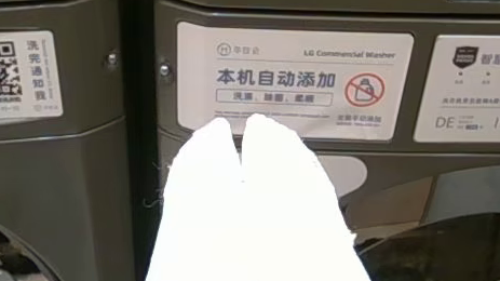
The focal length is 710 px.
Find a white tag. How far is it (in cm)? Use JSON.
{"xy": [310, 77], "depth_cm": 58.3}
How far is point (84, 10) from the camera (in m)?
0.584
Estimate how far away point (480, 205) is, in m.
0.673
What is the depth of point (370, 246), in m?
0.703
